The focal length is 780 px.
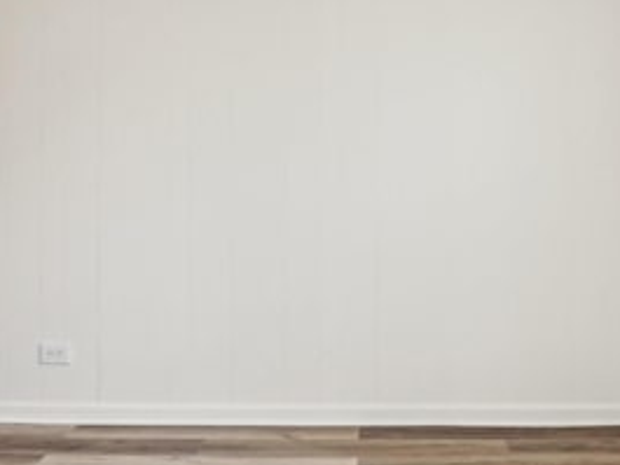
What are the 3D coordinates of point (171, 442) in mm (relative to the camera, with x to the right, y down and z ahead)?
(-592, 905, 3612)

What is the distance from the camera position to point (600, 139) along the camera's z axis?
138 inches

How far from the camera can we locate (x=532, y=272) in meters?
3.60

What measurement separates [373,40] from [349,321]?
131 cm

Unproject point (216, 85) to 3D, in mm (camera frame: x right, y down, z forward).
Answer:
(-431, -692, 3628)

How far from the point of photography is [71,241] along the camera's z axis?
12.4 feet

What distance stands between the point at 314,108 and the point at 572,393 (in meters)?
1.78

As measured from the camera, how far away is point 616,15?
3.43 m

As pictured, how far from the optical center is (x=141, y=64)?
3.65m

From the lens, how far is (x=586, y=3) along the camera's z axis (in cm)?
344

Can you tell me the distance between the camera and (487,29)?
3489mm

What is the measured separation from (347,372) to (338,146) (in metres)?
1.06

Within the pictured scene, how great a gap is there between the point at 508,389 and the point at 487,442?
0.31 metres

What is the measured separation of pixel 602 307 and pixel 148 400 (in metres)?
2.15

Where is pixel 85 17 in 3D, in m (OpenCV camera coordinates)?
(-1.05, -1.01, 3.66)

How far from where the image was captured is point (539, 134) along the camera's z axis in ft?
11.6

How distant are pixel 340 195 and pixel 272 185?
1.05 feet

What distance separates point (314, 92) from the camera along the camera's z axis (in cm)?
359
